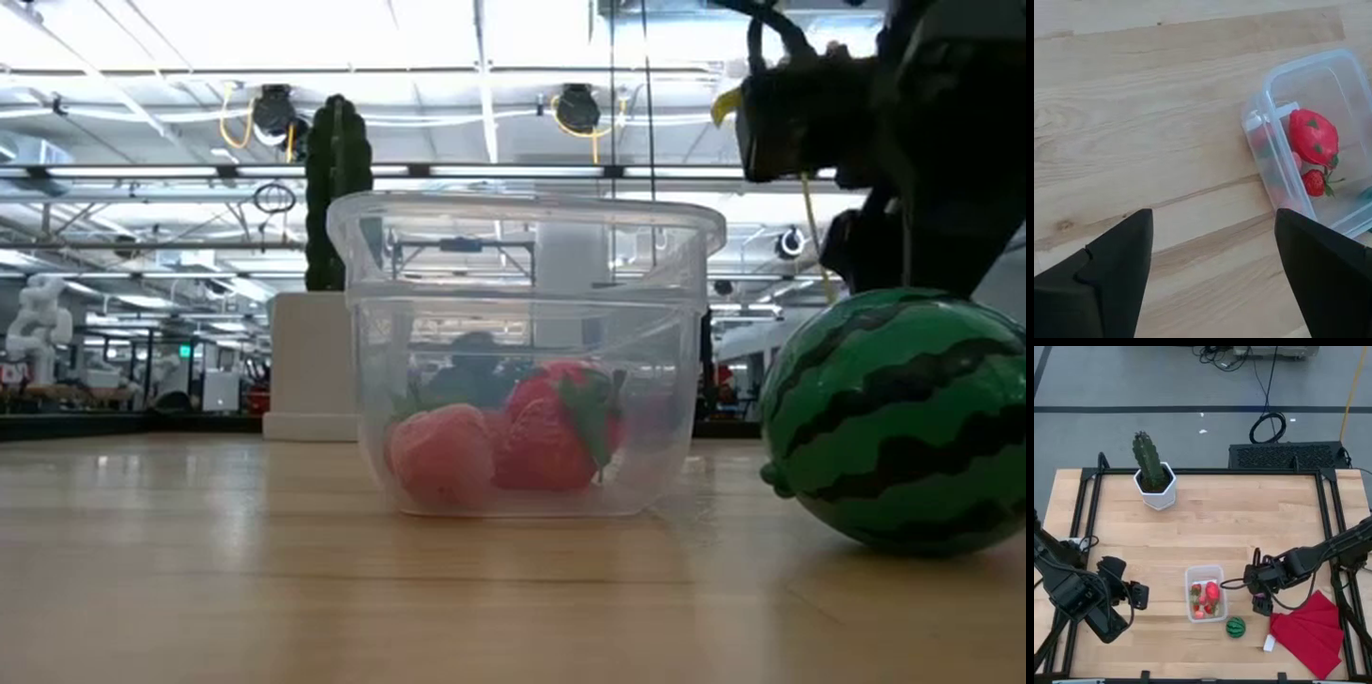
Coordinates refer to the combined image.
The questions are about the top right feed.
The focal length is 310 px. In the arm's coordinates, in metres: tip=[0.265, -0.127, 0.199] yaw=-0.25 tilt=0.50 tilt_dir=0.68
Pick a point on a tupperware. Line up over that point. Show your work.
Tupperware: pixel (1365, 162)
Spot straight below the gripper: (1136, 200)
Error right in the picture ≈ 0.241 m
Error up in the picture ≈ 0.040 m
Picture right, in the arm's axes = (cos(yaw), sin(yaw)) = (cos(-0.25), sin(-0.25)) = (0.969, -0.247)
Picture up, in the arm's axes = (-sin(yaw), cos(yaw)) = (0.247, 0.969)
Move = error right × picture right + error up × picture up = 0.241 × (0.969, -0.247) + 0.040 × (0.247, 0.969) = (0.243, -0.021) m
Target = tip + move = (0.265, -0.127) + (0.243, -0.021) = (0.508, -0.148) m
Distance to move = √(0.243² + (-0.021)²) = 0.244 m
Already lined up (within 0.02 m)? 0.244 ≥ 0.02, so no
